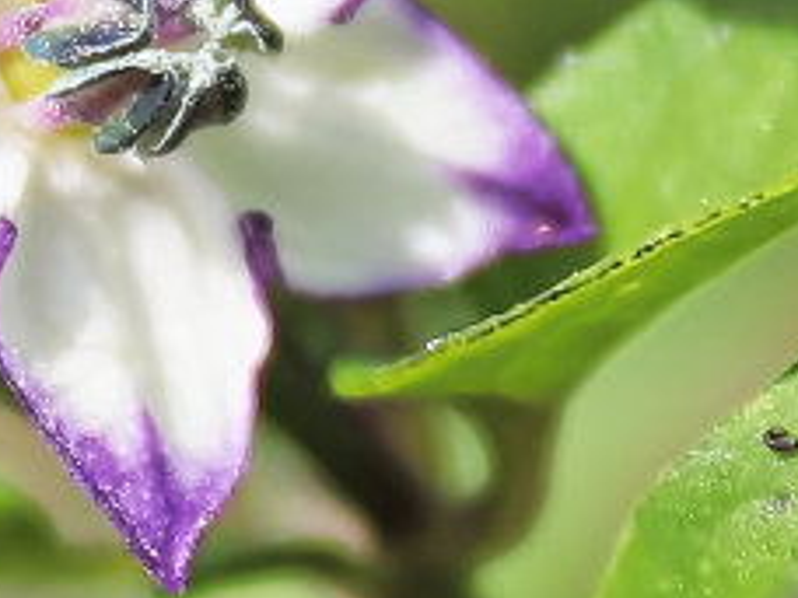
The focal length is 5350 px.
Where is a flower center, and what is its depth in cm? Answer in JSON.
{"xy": [127, 29], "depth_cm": 12.7}
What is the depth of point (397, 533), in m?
0.14
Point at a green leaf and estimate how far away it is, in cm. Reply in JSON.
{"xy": [785, 127], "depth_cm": 12.9}
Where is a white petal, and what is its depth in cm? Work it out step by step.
Position in the image: (131, 340)
Edge pixels: (78, 148), (183, 585)
Apparent size = √((183 − 78)² + (585 − 148)²) = 449 px
True size ≈ 1.1 cm
Distance = focal length × true size ÷ apparent size = 5350 × 1.1 ÷ 449 = 13.1 cm
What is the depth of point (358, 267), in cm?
13.1
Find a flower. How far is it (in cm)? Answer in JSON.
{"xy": [106, 33], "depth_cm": 12.8}
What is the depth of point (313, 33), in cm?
13.3
